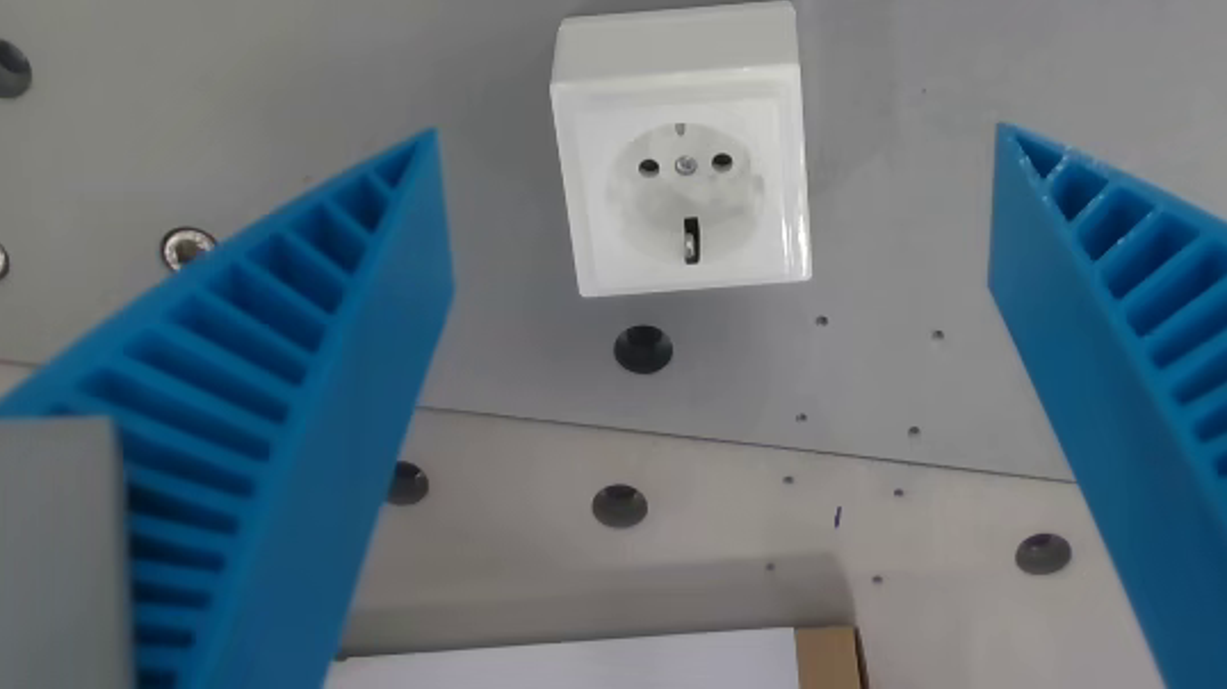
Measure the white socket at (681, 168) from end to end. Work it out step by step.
Physical size ~ 7.3 cm
Endpoints: (670, 12), (691, 288)
Size in the image = sqrt((691 - 670)**2 + (288 - 12)**2) = 277 px
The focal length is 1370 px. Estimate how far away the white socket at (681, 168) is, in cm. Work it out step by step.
Depth = focal length * physical size / size in the image = 1370 * 7.3 / 277 = 36.1 cm
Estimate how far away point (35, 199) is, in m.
0.397
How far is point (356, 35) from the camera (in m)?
0.375
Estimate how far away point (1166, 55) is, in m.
0.379
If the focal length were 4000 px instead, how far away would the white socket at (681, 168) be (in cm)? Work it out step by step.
Depth = focal length * physical size / size in the image = 4000 * 7.3 / 277 = 105.4 cm
